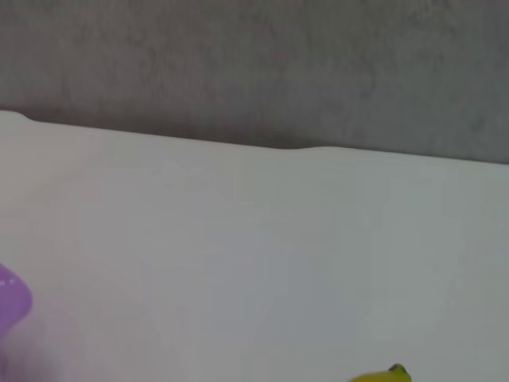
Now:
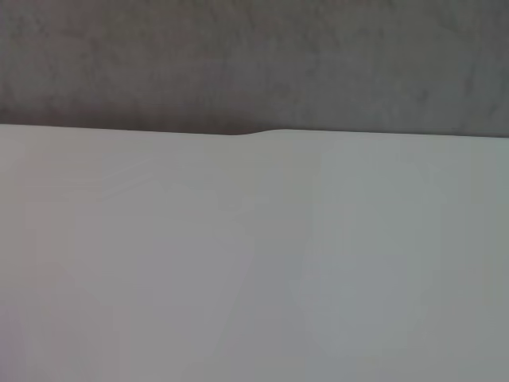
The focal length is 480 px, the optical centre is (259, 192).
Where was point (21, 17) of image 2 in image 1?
[84, 21]
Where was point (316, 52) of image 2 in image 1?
[373, 73]
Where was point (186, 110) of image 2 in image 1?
[236, 122]
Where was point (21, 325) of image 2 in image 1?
[80, 325]
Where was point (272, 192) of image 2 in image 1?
[322, 210]
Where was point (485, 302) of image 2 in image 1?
out of view
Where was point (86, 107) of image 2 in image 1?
[138, 112]
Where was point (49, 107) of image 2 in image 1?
[103, 109]
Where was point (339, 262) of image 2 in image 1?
[394, 288]
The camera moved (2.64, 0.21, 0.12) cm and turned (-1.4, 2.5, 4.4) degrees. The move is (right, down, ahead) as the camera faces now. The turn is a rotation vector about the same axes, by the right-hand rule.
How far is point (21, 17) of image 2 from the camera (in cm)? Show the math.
Match in image 1: (84, 21)
Lens distortion: small
With the camera's turn undone = (84, 21) rotated by (1.4, -2.5, -4.4) degrees = (45, 20)
Shift in x = 45 - 21 = 24 px
Pixels from centre = 45 - 259 = -214 px
Depth = (focal length · move right - pixels from centre · move ahead) / shift = (480 · 2.64 - (-214) · 0.12) / 24 = (1267.2 - (-25.68)) / 24 = 1292.88 / 24 = 53.9 cm
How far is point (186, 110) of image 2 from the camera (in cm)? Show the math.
Match in image 1: (236, 122)
Lens distortion: small
With the camera's turn undone = (236, 122) rotated by (1.4, -2.5, -4.4) degrees = (209, 113)
Shift in x = 209 - 186 = 23 px
Pixels from centre = 209 - 259 = -50 px
Depth = (focal length · move right - pixels from centre · move ahead) / shift = (480 · 2.64 - (-50) · 0.12) / 23 = (1267.2 - (-6)) / 23 = 1273.2 / 23 = 55.4 cm
